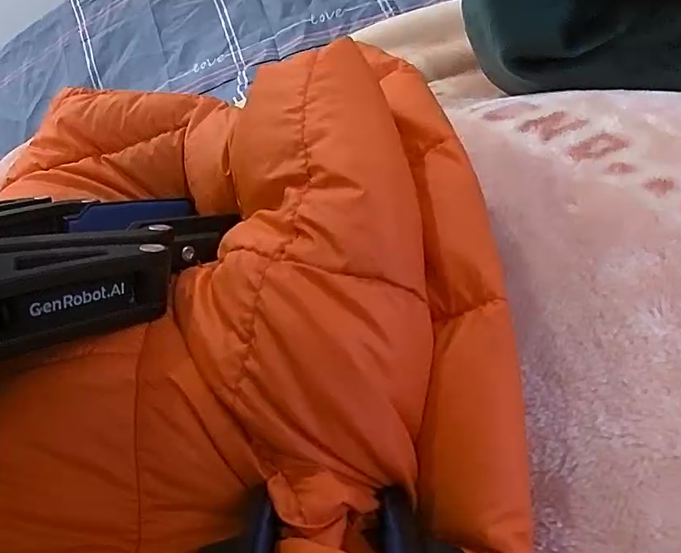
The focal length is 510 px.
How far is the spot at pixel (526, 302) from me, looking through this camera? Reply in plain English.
I'd estimate 14.4 cm.
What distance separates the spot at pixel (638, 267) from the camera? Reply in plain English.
Somewhere near 13.6 cm.
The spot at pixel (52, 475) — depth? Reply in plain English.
It's roughly 9.7 cm from the lens.
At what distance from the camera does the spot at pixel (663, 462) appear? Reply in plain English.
I'd estimate 9.0 cm.
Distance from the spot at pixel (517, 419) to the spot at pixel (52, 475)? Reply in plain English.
It's about 10.8 cm.
